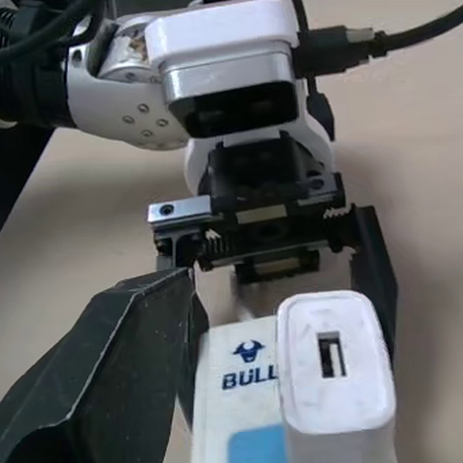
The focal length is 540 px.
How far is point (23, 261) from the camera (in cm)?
30.4
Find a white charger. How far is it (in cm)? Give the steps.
Pixel: (337, 395)
Endpoints: (283, 421), (394, 408)
Apparent span = sqrt((394 - 283)^2 + (421 - 408)^2) = 112 px
True span ≈ 2.4 cm
Distance from the camera = focal length * true span / apparent span = 540 * 2.4 / 112 = 11.6 cm
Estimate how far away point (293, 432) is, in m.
0.114
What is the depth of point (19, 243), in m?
0.319
